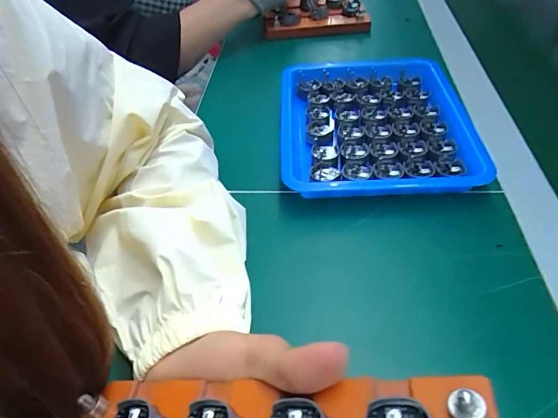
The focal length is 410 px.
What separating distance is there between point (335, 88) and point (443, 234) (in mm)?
218

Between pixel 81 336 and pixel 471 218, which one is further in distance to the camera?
pixel 471 218

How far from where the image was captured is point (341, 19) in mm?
588

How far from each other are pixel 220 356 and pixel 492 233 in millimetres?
228

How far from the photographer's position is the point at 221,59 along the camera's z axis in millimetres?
603

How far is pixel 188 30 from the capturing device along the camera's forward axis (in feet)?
1.948

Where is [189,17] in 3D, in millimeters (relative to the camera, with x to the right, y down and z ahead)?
(-126, -270, 579)

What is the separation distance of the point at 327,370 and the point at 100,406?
4.68 inches

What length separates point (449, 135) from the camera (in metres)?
0.390

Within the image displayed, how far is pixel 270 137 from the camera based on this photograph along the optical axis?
64.6 centimetres

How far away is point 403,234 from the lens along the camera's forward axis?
0.329 m

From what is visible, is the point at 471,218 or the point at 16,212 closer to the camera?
the point at 16,212

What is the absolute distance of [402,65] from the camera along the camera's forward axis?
46.4cm

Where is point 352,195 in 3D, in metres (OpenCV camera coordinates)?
(0.062, -0.011, 0.351)

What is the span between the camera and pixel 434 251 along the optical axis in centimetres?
31.6

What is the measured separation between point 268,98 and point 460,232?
1.210 ft

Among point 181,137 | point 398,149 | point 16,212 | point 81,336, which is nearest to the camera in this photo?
point 16,212

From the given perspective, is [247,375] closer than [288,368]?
No

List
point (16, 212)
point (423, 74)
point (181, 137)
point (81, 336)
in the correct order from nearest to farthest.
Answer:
point (16, 212), point (81, 336), point (181, 137), point (423, 74)

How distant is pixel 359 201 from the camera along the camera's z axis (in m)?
0.355

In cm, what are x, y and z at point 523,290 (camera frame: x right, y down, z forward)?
(16.7, 5.6, 28.1)

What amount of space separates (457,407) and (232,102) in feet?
1.845

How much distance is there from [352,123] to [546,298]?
22.9cm
